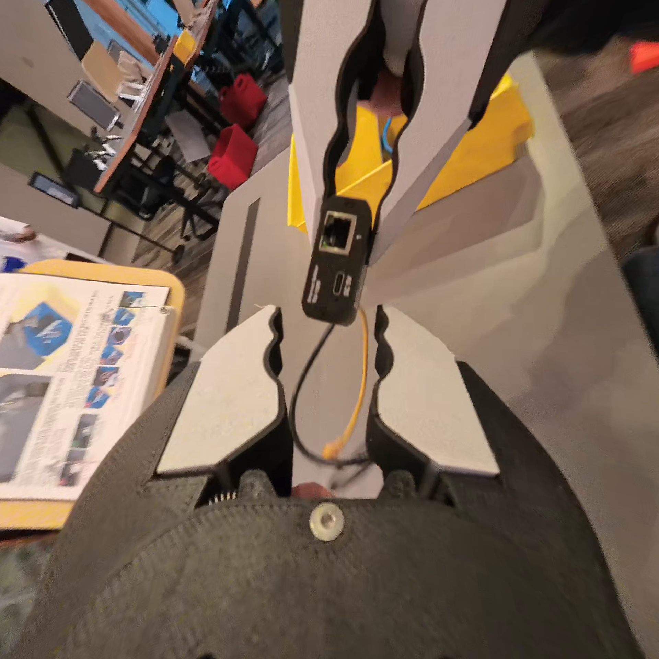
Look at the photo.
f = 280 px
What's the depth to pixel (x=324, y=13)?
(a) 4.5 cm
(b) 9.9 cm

b

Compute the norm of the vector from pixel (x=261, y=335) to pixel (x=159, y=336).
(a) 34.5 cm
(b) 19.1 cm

a

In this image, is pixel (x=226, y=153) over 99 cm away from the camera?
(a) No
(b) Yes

b

